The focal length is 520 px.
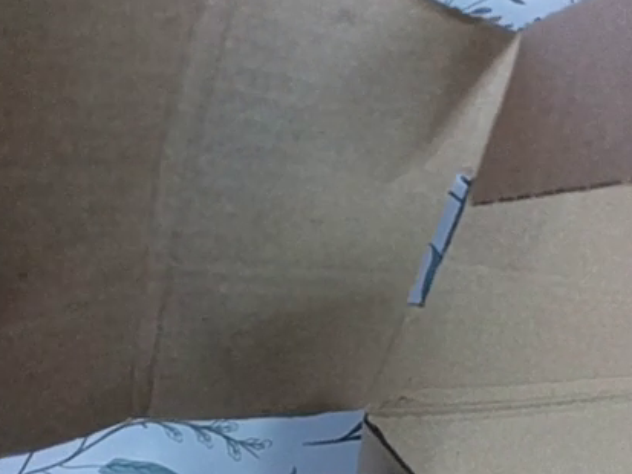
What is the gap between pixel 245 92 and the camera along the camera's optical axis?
7.9 cm

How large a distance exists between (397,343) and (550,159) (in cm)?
6.4

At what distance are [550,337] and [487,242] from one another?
0.146ft

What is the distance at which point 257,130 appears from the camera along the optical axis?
0.270ft

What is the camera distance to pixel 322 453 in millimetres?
179

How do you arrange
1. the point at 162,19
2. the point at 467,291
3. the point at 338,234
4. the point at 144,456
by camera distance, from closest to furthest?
1. the point at 162,19
2. the point at 338,234
3. the point at 467,291
4. the point at 144,456

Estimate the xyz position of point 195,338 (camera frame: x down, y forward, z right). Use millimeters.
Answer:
(19, 96, -23)

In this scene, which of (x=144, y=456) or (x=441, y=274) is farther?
(x=144, y=456)

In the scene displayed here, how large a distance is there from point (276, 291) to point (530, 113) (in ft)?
0.18

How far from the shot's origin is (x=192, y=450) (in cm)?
17.8

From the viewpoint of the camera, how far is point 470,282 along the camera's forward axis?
0.12m

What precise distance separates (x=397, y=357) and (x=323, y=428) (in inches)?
2.81

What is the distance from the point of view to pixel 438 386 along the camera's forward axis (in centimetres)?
13.6

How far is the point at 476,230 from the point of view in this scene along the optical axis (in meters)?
0.11

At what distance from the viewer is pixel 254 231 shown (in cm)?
9.0

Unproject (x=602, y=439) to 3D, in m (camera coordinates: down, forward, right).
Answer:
(0.077, 0.166, 0.107)

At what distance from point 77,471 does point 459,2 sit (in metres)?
0.24

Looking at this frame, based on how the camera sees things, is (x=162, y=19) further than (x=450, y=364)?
No

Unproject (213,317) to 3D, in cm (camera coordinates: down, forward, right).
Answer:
(1.5, 9.6, -1.9)

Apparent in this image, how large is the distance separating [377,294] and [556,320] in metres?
0.06

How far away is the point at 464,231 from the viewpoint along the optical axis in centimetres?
11.2

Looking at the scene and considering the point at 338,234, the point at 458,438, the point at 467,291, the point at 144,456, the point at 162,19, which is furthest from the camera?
the point at 144,456

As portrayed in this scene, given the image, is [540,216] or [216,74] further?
[540,216]
